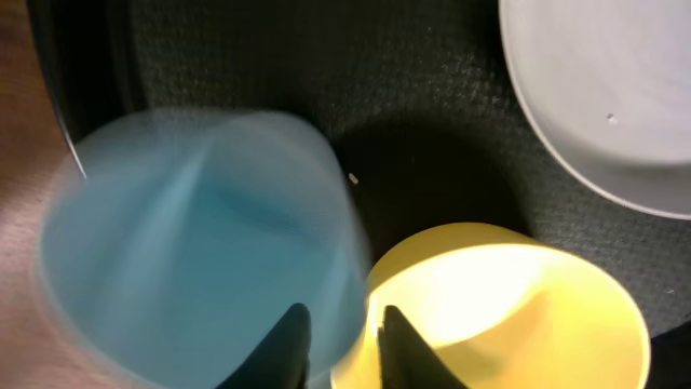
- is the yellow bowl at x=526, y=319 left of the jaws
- Nope.
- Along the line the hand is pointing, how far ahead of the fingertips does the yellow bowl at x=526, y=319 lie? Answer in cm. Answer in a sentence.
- Looking down the gripper's axis, the fingertips are behind the yellow bowl at x=526, y=319 by 6.1 cm.
